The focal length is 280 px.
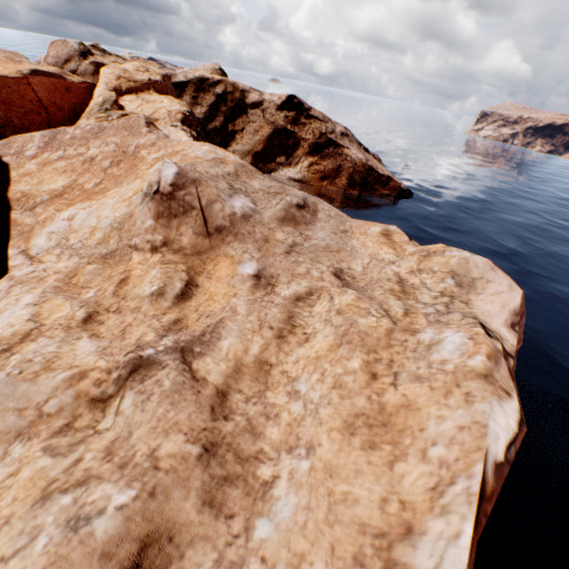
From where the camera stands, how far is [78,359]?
7.95 m

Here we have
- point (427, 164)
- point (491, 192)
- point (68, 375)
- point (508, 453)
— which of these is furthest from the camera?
point (427, 164)

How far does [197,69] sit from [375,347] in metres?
49.0

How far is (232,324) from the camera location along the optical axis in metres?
9.03

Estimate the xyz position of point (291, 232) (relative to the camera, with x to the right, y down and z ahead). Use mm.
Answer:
(277, -2159, 11812)

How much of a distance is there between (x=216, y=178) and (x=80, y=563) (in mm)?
11678

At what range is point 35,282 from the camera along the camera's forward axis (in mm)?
10797

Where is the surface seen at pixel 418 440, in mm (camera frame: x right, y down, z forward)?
(2938, 3426, 6246)

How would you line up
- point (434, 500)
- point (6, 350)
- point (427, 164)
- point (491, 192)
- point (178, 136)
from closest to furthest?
point (434, 500), point (6, 350), point (178, 136), point (491, 192), point (427, 164)

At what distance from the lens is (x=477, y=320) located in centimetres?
843

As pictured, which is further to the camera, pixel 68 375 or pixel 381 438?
pixel 68 375

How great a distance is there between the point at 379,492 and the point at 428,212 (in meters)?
39.6

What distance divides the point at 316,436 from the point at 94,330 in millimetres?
7462

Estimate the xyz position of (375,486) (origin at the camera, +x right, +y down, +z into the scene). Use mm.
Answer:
(1841, 4085, 5746)

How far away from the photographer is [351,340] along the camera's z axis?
8.09 m

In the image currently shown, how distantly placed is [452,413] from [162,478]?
6323 millimetres

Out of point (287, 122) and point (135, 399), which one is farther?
point (287, 122)

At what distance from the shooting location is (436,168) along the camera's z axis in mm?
62281

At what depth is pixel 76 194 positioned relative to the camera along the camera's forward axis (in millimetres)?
14438

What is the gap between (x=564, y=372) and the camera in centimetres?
1786

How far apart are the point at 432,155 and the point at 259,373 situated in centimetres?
8641

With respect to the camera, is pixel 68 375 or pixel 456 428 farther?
pixel 68 375

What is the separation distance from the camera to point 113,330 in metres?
8.95
